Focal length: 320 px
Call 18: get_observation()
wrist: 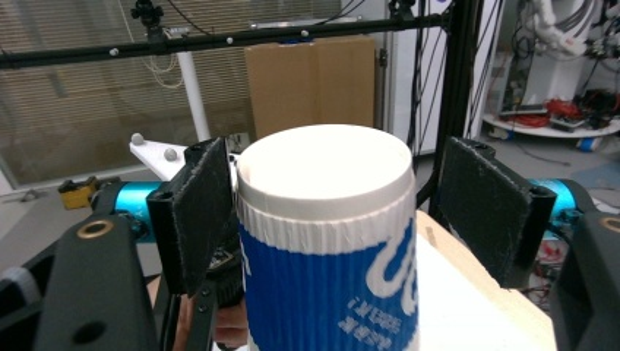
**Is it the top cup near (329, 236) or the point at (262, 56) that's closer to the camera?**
the top cup near (329, 236)

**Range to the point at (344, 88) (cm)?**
around 182 cm

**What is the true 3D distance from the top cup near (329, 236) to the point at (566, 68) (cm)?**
around 310 cm

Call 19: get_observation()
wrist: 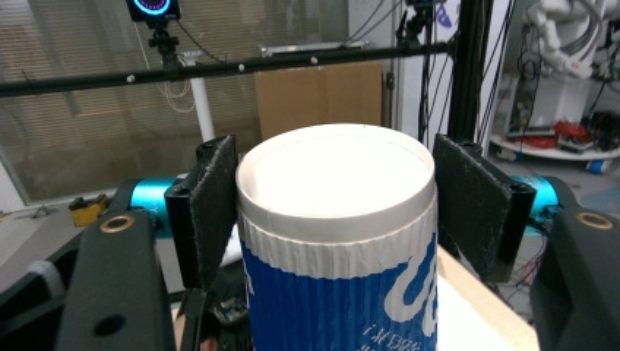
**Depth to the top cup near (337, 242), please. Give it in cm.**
around 8 cm

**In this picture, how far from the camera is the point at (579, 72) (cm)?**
around 215 cm

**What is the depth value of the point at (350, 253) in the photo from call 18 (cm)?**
around 8 cm

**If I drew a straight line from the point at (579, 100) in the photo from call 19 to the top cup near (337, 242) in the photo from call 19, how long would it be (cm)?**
around 320 cm

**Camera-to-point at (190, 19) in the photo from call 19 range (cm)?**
around 211 cm

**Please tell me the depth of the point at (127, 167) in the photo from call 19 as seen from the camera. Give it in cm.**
around 250 cm

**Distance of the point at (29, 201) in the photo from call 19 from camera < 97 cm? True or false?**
false

